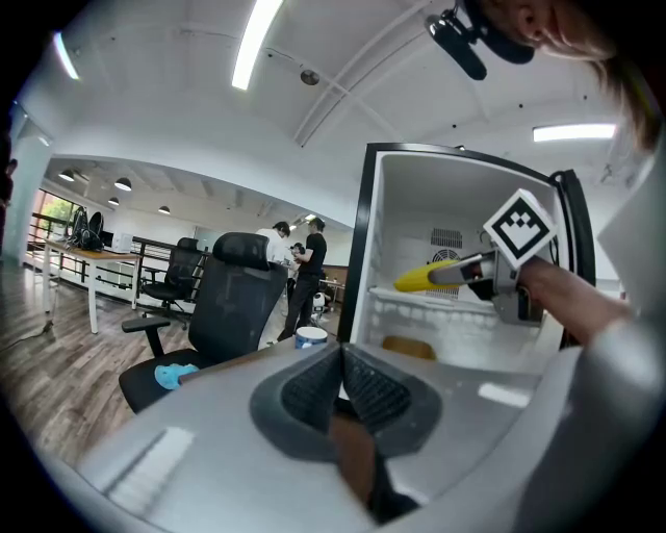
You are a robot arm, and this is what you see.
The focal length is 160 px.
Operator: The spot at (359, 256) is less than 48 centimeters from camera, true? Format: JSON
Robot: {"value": true}
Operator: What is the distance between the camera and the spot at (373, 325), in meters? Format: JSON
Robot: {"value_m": 0.403}
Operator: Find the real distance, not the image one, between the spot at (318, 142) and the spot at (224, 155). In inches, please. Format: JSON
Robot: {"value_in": 66.1}
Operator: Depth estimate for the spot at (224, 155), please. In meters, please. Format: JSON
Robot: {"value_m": 1.909}
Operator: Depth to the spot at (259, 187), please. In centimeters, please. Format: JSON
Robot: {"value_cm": 233.0}
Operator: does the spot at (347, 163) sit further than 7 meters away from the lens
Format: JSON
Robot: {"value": false}
